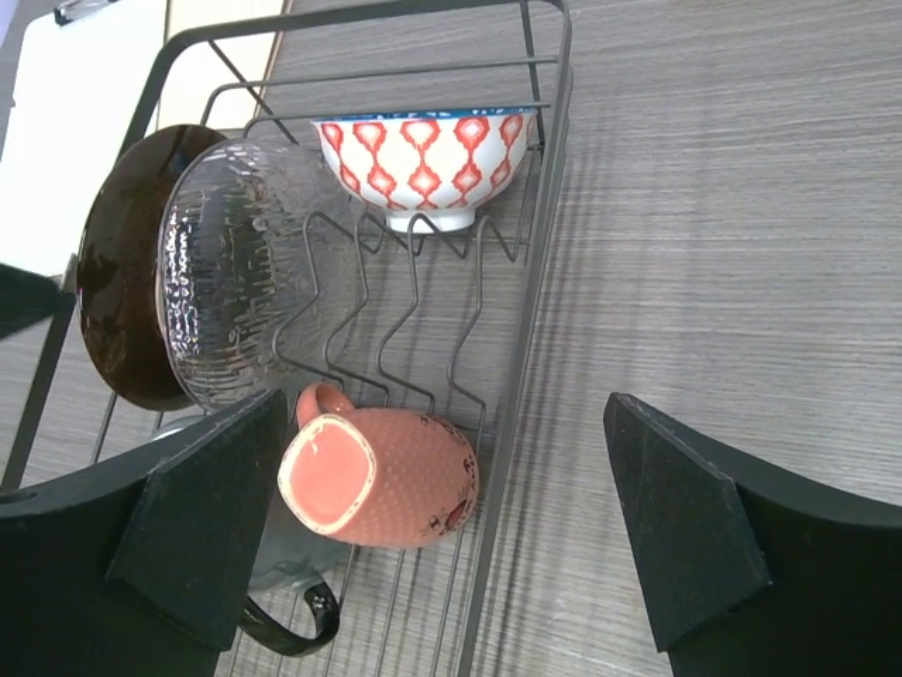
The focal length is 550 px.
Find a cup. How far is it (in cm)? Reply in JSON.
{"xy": [389, 480], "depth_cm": 21.8}
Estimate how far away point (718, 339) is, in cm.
28.4
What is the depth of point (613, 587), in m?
0.273
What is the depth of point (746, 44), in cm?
31.7
